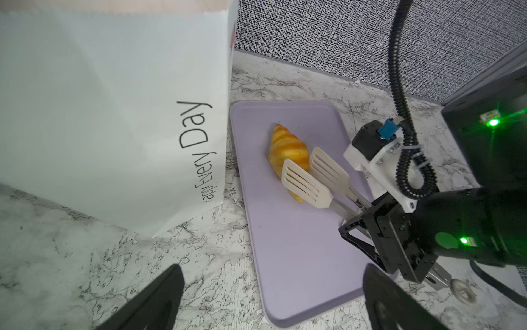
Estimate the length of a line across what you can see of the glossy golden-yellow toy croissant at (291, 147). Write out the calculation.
True size ≈ 6.6 cm
Endpoints: (269, 153), (305, 144)
Size in pixels = √((305 − 269)² + (153 − 144)²) = 37 px
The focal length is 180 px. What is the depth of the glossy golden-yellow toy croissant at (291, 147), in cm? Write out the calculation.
Distance from the camera = focal length × true size / size in pixels = 180 × 6.6 / 37 = 32.1 cm
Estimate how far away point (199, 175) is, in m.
0.177
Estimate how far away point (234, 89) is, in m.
0.411
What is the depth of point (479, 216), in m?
0.143
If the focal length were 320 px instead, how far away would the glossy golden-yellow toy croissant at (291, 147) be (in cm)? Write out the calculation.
Distance from the camera = focal length × true size / size in pixels = 320 × 6.6 / 37 = 57.1 cm
